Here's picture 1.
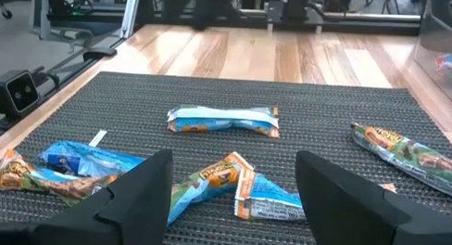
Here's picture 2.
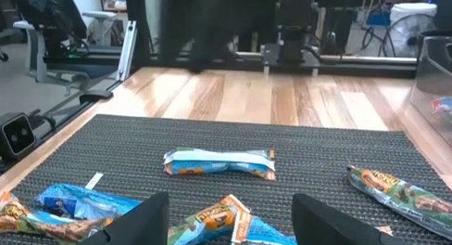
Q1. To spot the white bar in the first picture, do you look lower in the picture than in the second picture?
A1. No.

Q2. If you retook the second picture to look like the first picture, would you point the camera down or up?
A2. Down.

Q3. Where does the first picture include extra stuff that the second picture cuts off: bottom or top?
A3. Bottom.

